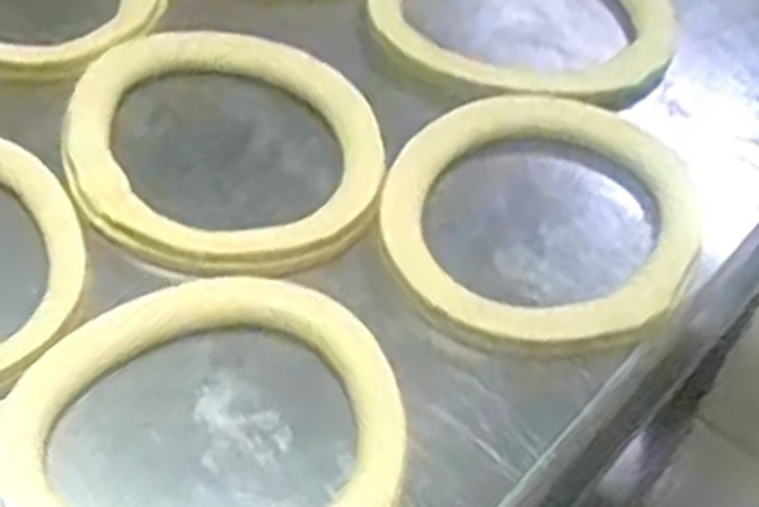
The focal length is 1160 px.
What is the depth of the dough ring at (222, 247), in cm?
61.4
